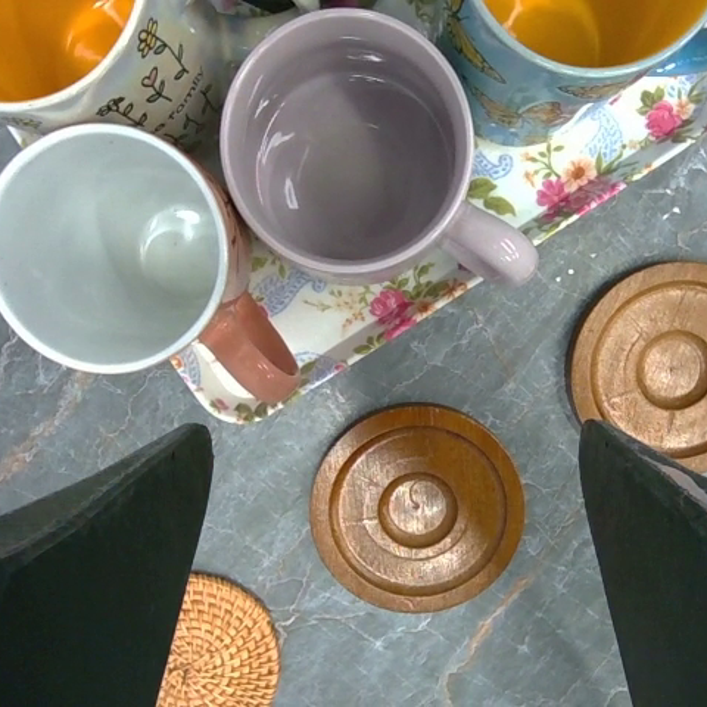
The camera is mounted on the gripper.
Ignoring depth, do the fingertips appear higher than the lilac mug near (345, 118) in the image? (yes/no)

No

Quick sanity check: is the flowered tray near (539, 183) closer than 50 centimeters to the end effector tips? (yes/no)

Yes

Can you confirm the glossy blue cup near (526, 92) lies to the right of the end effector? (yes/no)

Yes

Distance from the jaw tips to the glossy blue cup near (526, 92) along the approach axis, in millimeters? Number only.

125

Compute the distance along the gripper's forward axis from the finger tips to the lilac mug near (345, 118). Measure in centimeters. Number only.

19.3

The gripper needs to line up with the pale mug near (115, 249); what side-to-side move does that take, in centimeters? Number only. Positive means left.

12.3

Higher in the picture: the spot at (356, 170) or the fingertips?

The spot at (356, 170)

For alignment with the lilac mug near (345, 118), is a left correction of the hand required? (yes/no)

Yes

